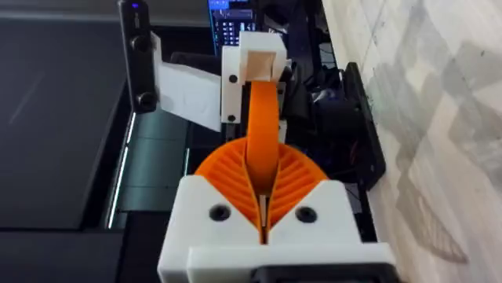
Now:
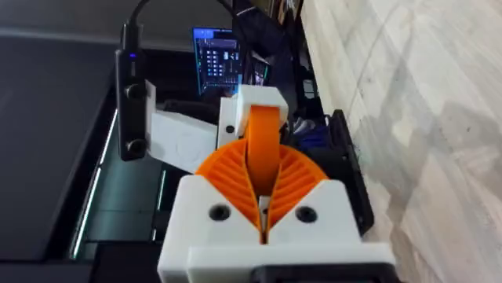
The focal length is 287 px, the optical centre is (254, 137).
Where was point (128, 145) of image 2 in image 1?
[138, 98]
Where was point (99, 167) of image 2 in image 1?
[126, 146]
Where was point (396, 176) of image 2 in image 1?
[408, 120]
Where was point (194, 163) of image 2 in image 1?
[202, 113]
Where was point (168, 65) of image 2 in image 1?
[186, 42]
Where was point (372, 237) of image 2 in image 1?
[384, 185]
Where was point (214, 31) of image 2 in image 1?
[229, 1]
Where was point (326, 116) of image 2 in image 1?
[340, 71]
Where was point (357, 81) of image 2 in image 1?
[371, 30]
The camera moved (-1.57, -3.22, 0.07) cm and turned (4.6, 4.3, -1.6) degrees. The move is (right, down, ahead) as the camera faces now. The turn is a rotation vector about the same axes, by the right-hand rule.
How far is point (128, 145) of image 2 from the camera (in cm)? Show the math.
Match in image 1: (138, 98)
Lens distortion: small
With the camera's turn undone = (138, 98) rotated by (-4.6, -4.3, 1.6) degrees = (114, 117)
Parallax in y = 117 − 145 = -28 px
Pixels from centre = 117 − 137 = -20 px
Depth = (focal length × move down − pixels from centre × move ahead) / parallax = (287 × (-3.22) − (-20) × 0.07) / (-28) = (-924.14 − (-1.4)) / (-28) = -922.74 / (-28) = 33.0 cm
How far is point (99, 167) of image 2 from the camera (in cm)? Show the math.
Match in image 1: (126, 146)
Lens distortion: small
With the camera's turn undone = (126, 146) rotated by (-4.6, -4.3, 1.6) degrees = (98, 166)
Parallax in x = 98 − 99 = -1 px, too small to triangulate
Depth by eye ≈ 318.6 cm
